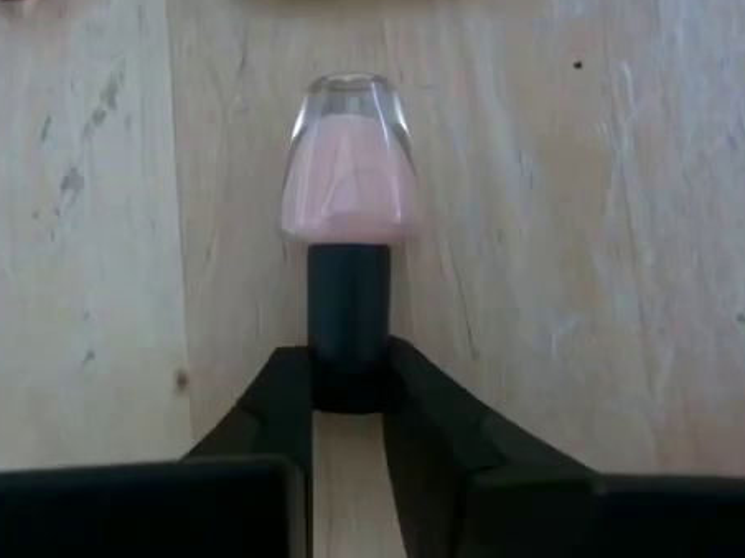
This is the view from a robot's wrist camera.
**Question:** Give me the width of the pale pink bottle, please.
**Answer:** Close to 23mm.

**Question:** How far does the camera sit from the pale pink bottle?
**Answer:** It's roughly 97mm from the lens.

